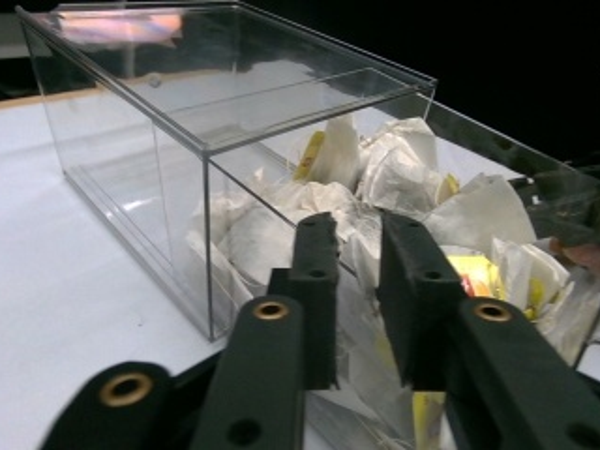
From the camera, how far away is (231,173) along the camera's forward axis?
0.16 m

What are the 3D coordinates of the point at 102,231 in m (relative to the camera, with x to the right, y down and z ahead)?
(-0.125, 0.004, 0.261)

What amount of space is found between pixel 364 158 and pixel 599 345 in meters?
0.18

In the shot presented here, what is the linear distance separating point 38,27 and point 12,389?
0.18m

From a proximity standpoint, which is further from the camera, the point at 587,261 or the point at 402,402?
the point at 587,261

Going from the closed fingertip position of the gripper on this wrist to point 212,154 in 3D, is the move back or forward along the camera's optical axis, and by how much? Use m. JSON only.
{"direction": "forward", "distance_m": 0.029}

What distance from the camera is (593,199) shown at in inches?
8.00

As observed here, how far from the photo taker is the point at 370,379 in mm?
131

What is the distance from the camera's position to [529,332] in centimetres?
6.4

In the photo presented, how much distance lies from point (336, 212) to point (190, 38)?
0.20 meters

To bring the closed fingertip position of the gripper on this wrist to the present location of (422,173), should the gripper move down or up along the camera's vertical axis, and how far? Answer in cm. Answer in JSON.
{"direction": "up", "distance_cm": 3.3}

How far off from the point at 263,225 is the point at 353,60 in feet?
0.45

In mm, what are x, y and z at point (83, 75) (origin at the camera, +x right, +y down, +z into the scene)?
(-102, -70, 194)

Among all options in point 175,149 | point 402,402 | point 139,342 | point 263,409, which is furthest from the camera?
point 139,342

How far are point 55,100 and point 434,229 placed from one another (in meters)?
0.23

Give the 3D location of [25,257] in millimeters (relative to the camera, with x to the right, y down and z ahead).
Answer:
(-158, 19, 238)

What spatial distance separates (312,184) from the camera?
0.20m

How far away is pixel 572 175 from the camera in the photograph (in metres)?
0.20

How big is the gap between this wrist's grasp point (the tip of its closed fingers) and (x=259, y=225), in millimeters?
75

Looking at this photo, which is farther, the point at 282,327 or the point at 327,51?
the point at 327,51

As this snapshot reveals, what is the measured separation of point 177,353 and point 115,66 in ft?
0.64

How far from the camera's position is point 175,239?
0.20m

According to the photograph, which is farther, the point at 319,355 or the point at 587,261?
the point at 587,261

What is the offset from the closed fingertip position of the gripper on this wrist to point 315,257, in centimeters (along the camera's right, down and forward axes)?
(-1.2, 0.0, -2.7)

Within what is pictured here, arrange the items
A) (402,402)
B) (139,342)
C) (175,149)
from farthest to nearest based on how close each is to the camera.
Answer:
(139,342)
(175,149)
(402,402)

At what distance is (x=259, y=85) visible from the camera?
12.88 inches

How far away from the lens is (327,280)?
77 mm
